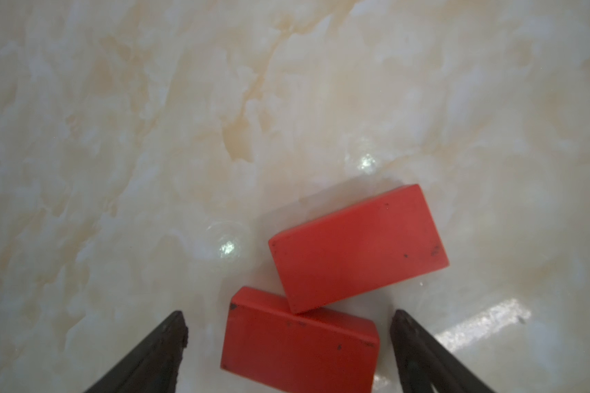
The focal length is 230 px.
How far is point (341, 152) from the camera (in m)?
0.101
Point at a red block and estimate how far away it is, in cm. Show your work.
Location: (309, 355)
Edges: (226, 329), (374, 370)
Span in the image = √((374 - 226)² + (370 - 329)²) = 154 px
Physical span ≈ 5.8 cm
Distance from the camera = focal length · physical span / span in the image = 230 · 5.8 / 154 = 8.7 cm
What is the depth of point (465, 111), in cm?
9.2
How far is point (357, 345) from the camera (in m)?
0.085
